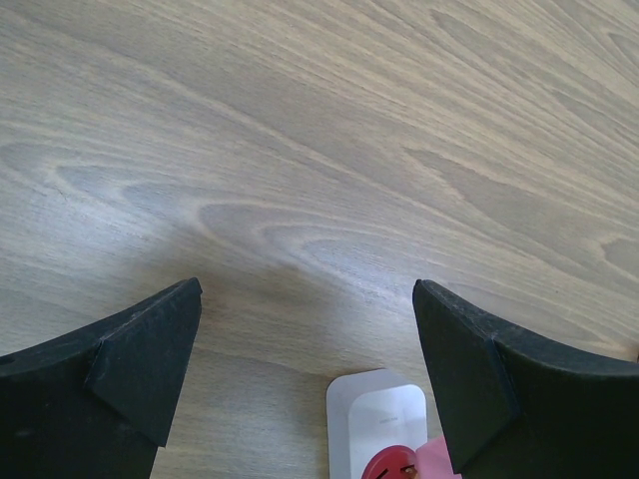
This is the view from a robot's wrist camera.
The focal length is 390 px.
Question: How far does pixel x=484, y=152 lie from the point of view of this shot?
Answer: 26.1 centimeters.

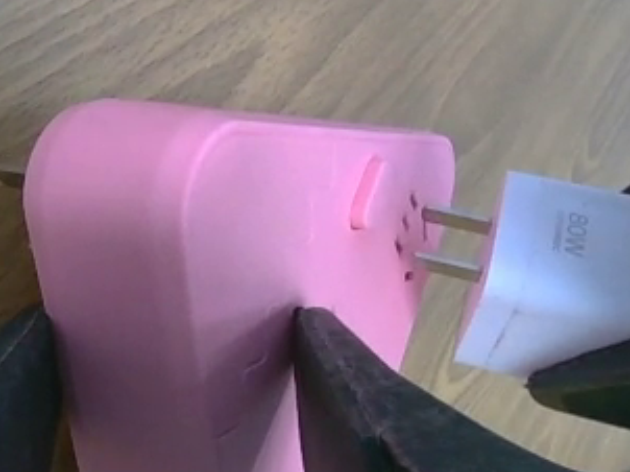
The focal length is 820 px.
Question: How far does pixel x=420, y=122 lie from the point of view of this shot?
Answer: 27.3 centimeters.

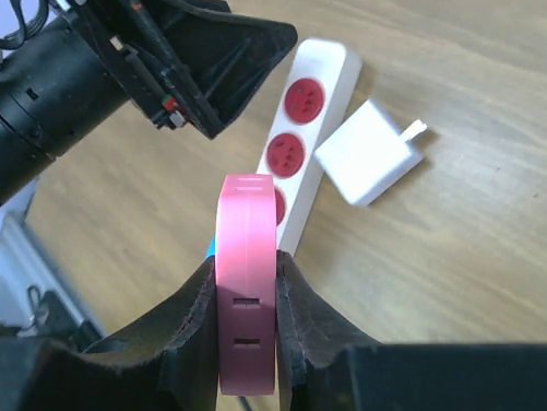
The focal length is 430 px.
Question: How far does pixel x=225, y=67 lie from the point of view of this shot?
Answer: 23.7 centimeters.

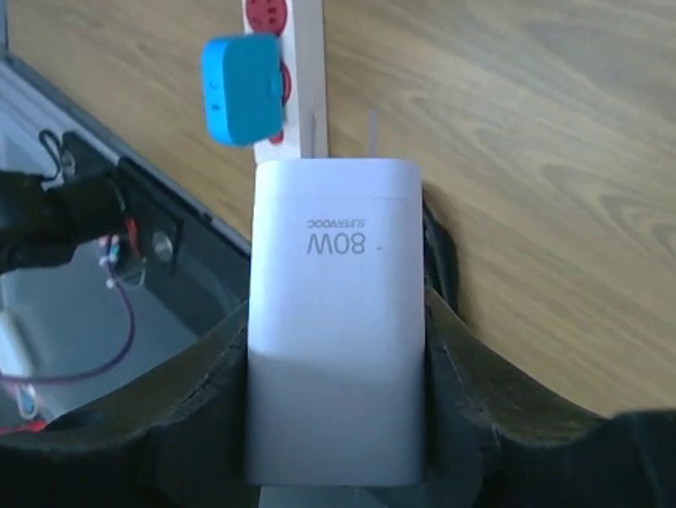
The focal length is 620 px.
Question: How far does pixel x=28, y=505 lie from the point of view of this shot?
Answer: 4.7 centimeters.

